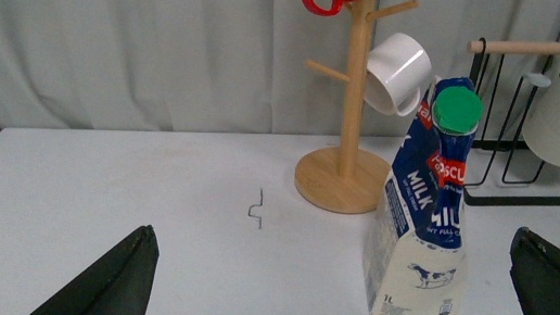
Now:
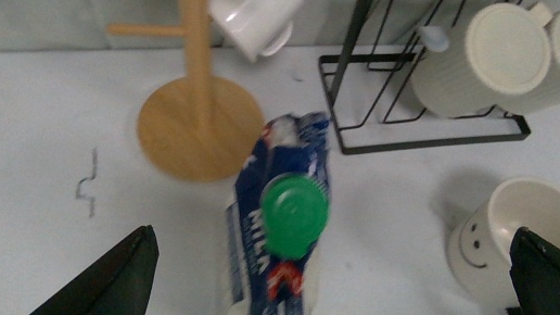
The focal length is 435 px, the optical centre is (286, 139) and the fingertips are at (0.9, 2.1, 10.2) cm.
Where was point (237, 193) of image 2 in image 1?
[394, 170]
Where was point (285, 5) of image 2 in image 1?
[420, 68]
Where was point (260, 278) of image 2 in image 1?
[422, 212]
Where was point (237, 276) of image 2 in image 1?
[400, 218]
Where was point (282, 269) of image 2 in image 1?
[448, 168]
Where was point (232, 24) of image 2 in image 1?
[383, 76]
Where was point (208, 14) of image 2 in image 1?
[367, 69]
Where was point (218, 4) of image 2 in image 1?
[374, 64]
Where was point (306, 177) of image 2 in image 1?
[465, 87]
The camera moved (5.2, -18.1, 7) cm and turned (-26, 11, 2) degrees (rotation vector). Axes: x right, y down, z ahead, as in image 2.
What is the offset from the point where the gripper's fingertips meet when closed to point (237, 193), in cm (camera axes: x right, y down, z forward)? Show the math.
In image 1: (394, 170)
Lens distortion: small
Corrected for the turn = (394, 170) rotated by (26, -11, -2) degrees = (309, -37)
Parallax in y = -37 - 193 = -230 px
Pixels from centre = -37 - 139 = -176 px
Depth = (focal length * move down - pixels from centre * move ahead) / parallax = (435 * (-18.1) - (-176) * 7) / (-230) = (-7873.5 - (-1232)) / (-230) = -6641.5 / (-230) = 28.9 cm
Right of the camera = (x - centre x) * depth / focal length = (237 - 286) * 28.9 / 435 = -3.3 cm
Down from the camera = (y - centre y) * depth / focal length = (193 - 139) * 28.9 / 435 = 3.6 cm
From the fingertips = (right, down, depth) - fingertips = (-3.3, 3.6, 28.9) - (0.9, 2.1, 10.2) = (-4.2, 1.5, 18.7) cm
Between the fingers? no
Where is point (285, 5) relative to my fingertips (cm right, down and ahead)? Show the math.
In image 1: (420, 68)
Lens distortion: small
Corrected for the turn = (420, 68) rotated by (26, -11, -2) degrees = (342, -164)
Parallax in y = -164 - 5 = -169 px
Pixels from centre = -164 - 139 = -303 px
Depth = (focal length * move down - pixels from centre * move ahead) / parallax = (435 * (-18.1) - (-303) * 7) / (-169) = (-7873.5 - (-2121)) / (-169) = -5752.5 / (-169) = 34.0 cm
Right of the camera = (x - centre x) * depth / focal length = (285 - 286) * 34.0 / 435 = -0.1 cm
Down from the camera = (y - centre y) * depth / focal length = (5 - 139) * 34.0 / 435 = -10.5 cm
From the fingertips = (right, down, depth) - fingertips = (-0.1, -10.5, 34.0) - (0.9, 2.1, 10.2) = (-1.0, -12.6, 23.8) cm
Between the fingers? no
